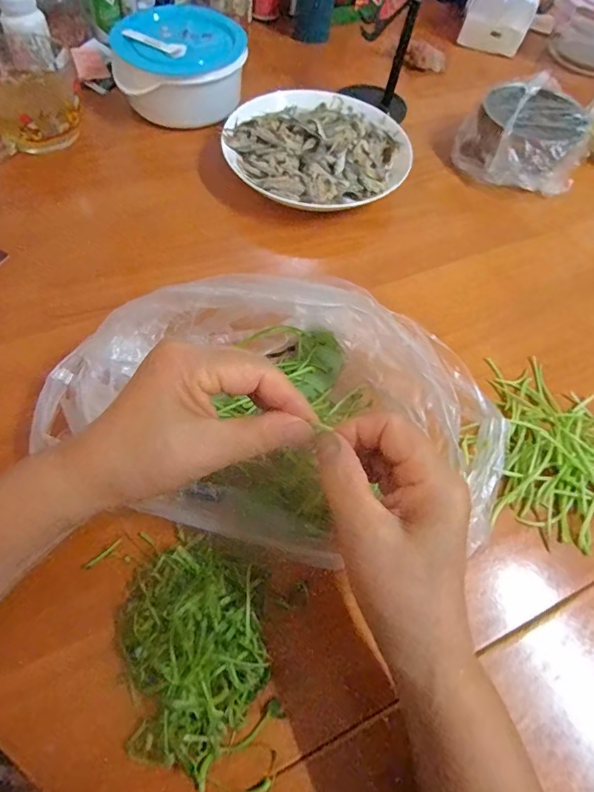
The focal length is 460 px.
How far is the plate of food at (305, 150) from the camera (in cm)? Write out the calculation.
Edge pixels: (221, 139), (413, 158)
Physical span ≈ 22.0 cm
Span in pixels = √((413 - 221)² + (158 - 139)²) = 193 px
Depth = focal length · physical span / span in pixels = 460 · 22.0 / 193 = 52.4 cm
